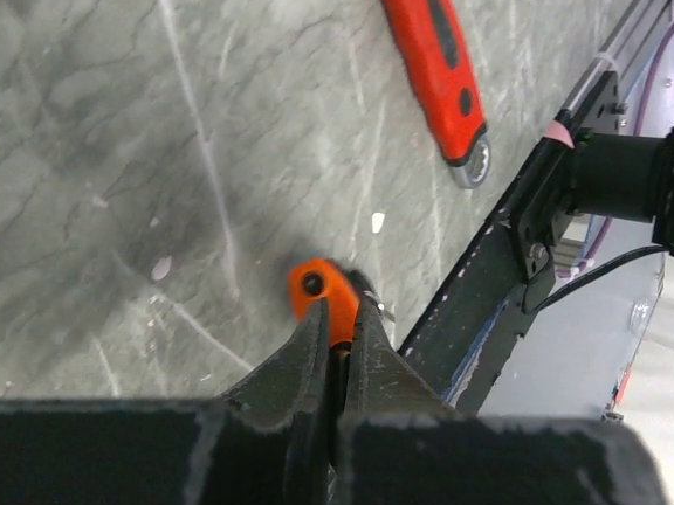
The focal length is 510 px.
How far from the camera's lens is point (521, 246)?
0.338 metres

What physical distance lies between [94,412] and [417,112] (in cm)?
22.8

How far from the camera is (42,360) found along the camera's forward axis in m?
0.145

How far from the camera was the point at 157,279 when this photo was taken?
0.540ft

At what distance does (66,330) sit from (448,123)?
0.597 feet

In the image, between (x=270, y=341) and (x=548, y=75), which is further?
(x=548, y=75)

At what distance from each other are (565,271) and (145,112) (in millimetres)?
387

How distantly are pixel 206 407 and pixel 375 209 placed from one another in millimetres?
201

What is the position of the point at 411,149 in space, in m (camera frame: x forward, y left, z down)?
(0.245, -0.037, -0.051)

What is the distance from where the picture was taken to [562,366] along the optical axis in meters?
0.498

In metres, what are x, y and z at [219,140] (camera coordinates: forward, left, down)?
(0.170, 0.039, -0.037)

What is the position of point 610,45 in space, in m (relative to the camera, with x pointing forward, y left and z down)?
(0.419, -0.236, -0.179)

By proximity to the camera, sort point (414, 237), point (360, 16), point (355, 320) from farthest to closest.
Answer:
1. point (414, 237)
2. point (360, 16)
3. point (355, 320)

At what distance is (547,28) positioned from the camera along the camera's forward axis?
0.324 meters

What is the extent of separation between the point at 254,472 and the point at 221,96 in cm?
14.2

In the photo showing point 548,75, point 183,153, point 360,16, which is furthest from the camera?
point 548,75

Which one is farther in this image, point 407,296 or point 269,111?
point 407,296

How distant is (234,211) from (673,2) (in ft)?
1.937

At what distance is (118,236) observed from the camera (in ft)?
0.502

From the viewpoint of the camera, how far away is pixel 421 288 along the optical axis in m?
0.277

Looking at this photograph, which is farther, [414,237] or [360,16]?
[414,237]

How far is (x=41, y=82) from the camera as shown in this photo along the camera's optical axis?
0.131 m

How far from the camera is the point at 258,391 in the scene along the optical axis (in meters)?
0.084
